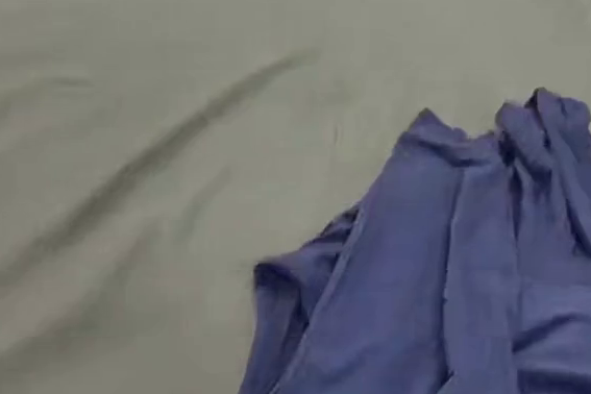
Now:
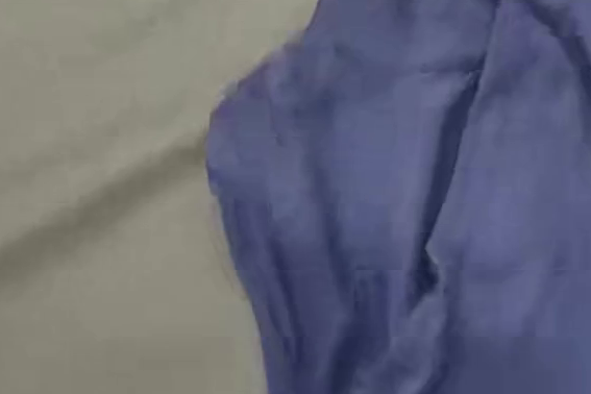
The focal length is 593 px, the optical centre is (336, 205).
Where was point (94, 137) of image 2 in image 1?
out of view
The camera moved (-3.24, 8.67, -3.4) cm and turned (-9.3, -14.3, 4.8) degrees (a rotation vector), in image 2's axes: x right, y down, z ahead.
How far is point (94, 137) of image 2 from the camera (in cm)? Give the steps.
Match in image 1: out of view, so can't triangulate
Depth by eye ≈ 33.1 cm
